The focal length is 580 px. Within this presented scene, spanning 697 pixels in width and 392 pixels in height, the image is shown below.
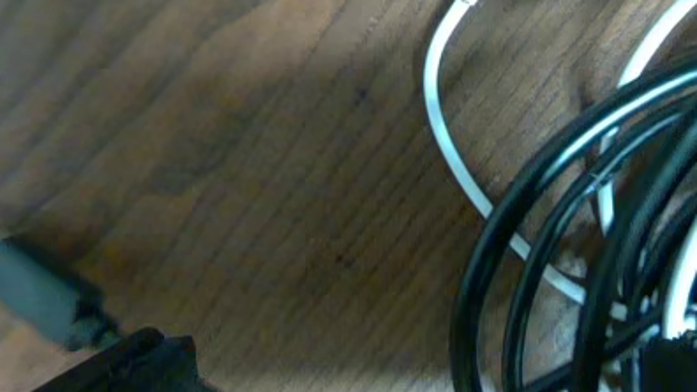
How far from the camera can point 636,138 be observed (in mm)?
112

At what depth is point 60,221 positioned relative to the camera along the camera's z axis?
0.15 m

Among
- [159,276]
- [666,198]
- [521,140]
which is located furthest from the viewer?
[159,276]

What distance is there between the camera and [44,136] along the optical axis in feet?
0.48

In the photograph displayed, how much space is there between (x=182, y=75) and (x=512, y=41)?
77 millimetres

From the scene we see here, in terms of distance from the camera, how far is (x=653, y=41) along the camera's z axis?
0.370ft

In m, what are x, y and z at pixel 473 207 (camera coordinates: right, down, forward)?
(0.029, 0.003, 0.129)

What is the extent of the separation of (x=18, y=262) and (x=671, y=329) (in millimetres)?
143

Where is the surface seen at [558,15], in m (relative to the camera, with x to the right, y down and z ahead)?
(0.047, -0.040, 0.121)

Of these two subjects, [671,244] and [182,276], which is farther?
[182,276]

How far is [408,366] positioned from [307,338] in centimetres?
2.5

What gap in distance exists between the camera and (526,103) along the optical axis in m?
0.12

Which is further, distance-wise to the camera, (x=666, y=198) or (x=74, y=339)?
(x=74, y=339)

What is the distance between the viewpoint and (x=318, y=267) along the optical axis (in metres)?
0.14

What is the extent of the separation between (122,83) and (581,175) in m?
0.11

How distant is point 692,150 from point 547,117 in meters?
0.03

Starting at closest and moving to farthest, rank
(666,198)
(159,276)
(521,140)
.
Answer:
(666,198)
(521,140)
(159,276)

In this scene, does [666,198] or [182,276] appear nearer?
[666,198]

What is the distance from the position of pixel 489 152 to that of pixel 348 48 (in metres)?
0.04

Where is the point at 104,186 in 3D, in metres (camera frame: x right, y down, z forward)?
(-0.058, -0.003, 0.146)

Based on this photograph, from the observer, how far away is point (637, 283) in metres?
0.11

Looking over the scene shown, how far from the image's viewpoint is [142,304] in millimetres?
147

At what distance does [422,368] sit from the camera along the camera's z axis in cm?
13.5
